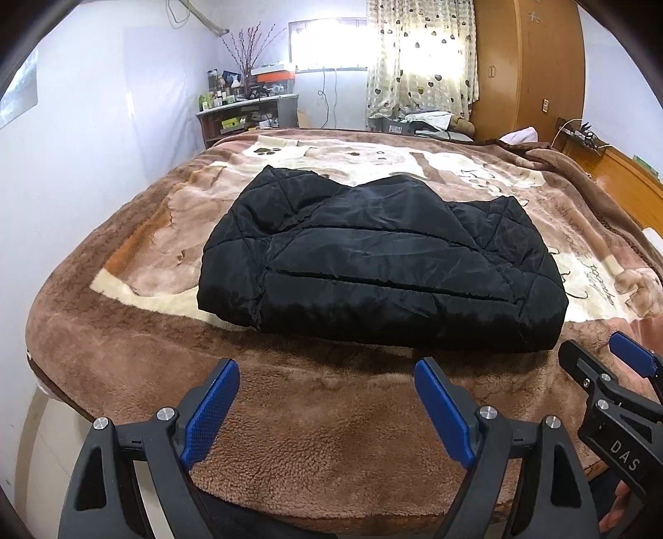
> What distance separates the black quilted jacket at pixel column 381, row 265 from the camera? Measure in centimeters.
23.9 centimeters from the camera.
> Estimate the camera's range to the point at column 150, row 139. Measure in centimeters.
Roughly 117.4 centimeters from the viewpoint.
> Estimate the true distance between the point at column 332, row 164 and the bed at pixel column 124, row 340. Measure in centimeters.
I get 75.9 centimeters.
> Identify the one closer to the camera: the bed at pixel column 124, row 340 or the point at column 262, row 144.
The bed at pixel column 124, row 340 sits closer.
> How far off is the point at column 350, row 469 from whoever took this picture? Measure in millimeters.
The camera is 190 millimeters from the point at column 350, row 469.
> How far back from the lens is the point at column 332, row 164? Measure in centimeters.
Approximately 77.4 centimeters.
